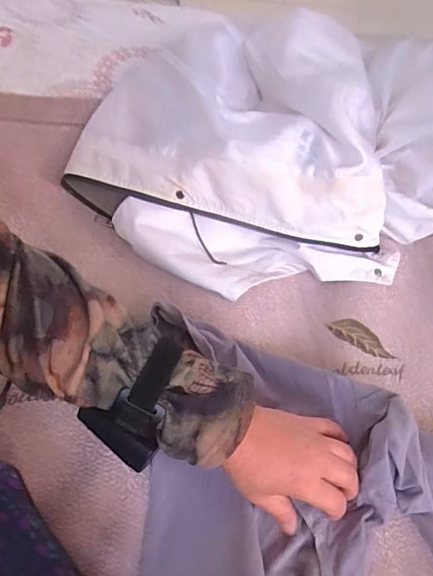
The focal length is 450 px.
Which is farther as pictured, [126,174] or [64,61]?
[64,61]

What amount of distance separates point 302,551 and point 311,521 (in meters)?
0.026

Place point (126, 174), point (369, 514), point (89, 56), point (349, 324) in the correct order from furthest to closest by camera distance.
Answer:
point (89, 56), point (126, 174), point (349, 324), point (369, 514)

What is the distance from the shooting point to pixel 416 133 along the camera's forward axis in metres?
0.566

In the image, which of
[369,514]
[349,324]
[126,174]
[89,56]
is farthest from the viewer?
[89,56]

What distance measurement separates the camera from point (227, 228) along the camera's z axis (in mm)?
575

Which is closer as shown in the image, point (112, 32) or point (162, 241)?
point (162, 241)

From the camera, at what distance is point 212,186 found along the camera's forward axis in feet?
1.779

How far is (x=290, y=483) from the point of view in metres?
0.331

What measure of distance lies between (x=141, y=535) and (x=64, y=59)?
0.576 m

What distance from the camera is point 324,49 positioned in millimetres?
586

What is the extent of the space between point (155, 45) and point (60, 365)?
495mm

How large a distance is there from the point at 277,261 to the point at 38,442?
0.335m

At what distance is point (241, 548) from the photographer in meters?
0.348

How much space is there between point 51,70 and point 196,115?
0.218 meters

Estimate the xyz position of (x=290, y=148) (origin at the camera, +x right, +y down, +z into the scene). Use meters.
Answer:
(0.085, -0.153, 0.532)

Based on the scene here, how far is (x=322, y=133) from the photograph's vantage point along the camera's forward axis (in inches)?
21.11

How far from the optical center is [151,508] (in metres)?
0.389

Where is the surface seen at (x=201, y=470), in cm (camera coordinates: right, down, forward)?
(-1.4, 16.6, 39.6)

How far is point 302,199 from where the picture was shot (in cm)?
53.8

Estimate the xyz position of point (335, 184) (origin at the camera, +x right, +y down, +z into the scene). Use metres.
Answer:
(0.137, -0.115, 0.529)

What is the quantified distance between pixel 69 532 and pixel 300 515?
0.668ft

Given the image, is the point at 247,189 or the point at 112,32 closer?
the point at 247,189
